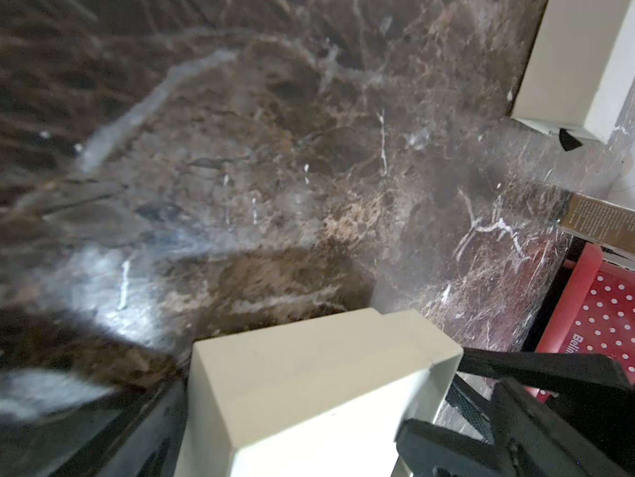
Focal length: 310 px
Tell me the sideways offset of the box at pixel (303, 399) relative to the end effector. I need it in m.
0.009 left

Find the distance between the box at pixel (303, 399) and the camera. I need it in m.
0.087

